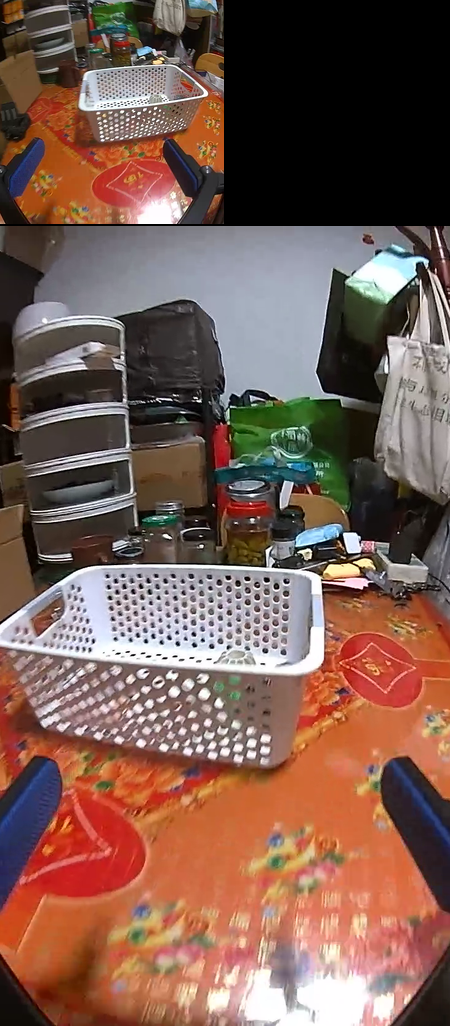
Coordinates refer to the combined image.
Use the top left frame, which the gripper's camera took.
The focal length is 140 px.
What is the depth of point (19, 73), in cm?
44.6
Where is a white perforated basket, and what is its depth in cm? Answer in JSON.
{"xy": [141, 122], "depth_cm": 29.2}
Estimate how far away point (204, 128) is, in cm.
33.4
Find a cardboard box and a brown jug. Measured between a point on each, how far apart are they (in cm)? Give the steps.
Cardboard box: pixel (16, 81), depth ~ 43.1 cm
Brown jug: pixel (68, 74), depth ~ 59.4 cm
Difference in the image plane ~ 16.4 cm
Depth difference = 59.4 - 43.1 = 16.3 cm
Straight-line distance = sqrt(difference in the image plane**2 + depth difference**2) = sqrt(16.4**2 + 16.3**2) = 23.1 cm
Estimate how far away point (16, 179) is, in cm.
6.2
